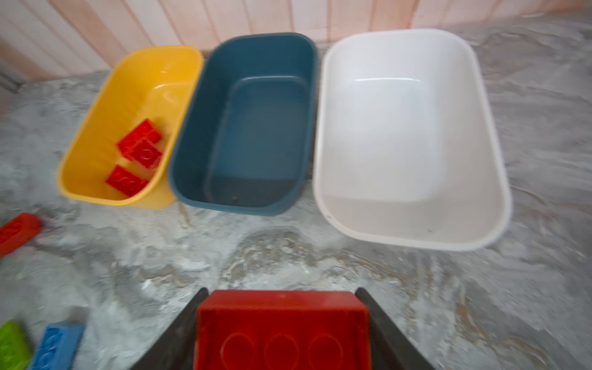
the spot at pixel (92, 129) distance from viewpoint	0.307 meters.
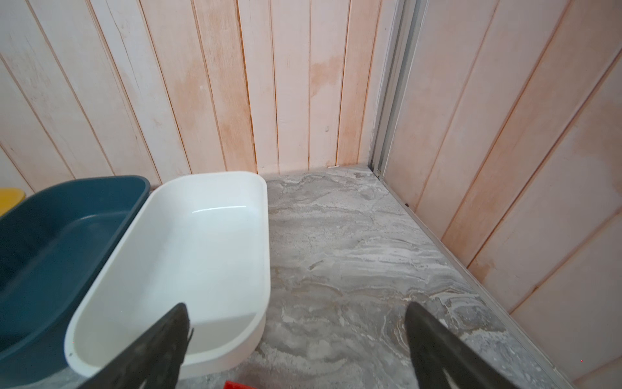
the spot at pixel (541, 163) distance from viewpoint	0.240 meters.
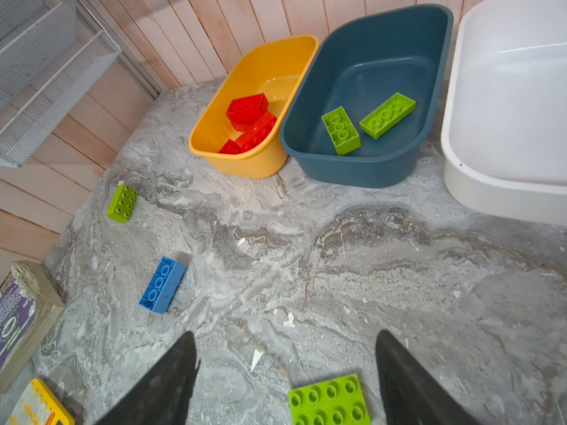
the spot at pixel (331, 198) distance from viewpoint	0.310 meters.
